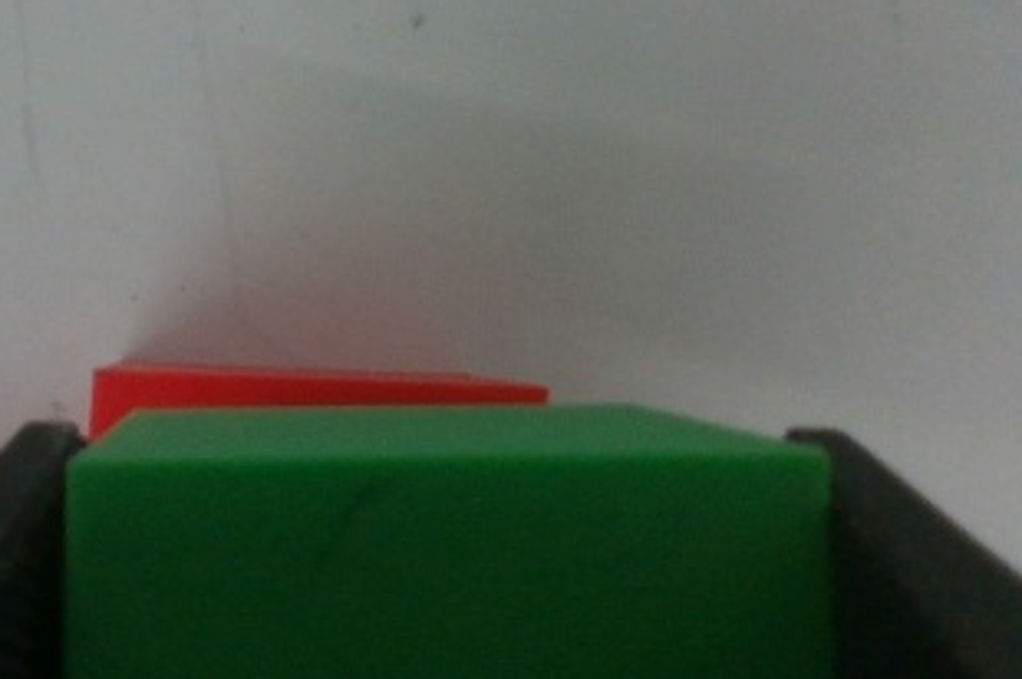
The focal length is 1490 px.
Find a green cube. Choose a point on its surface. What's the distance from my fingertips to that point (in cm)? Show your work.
Where the fingertips would meet: pixel (409, 567), depth ≈ 11.9 cm
Green cube: pixel (417, 575), depth ≈ 10.7 cm
Ahead = object depth − fingertip depth = 10.7 − 11.9 = -1.2 cm
Right of the fingertips ≈ 0.0 cm
Down from the fingertips ≈ -0.3 cm
Total distance = √(ahead² + right² + down²) = √((-1.2)² + 0.0² + (-0.3)²) = 1.2 cm
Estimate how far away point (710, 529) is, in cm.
10.7
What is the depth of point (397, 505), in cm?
11.0
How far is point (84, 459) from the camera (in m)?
0.108
